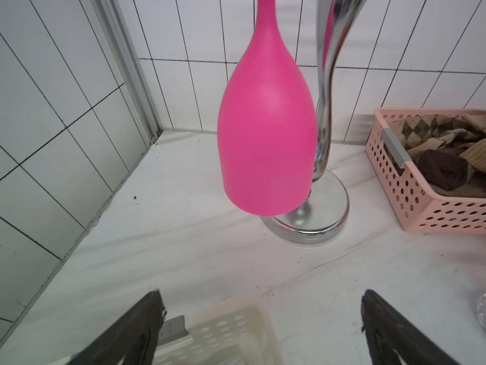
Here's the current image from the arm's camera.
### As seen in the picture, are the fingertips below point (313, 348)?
nope

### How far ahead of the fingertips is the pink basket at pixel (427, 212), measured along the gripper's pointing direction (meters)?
0.16

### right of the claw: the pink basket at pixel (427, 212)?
yep

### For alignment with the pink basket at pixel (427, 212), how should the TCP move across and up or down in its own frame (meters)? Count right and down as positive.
(0.22, 0.06)

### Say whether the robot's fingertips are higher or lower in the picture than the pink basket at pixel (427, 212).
lower

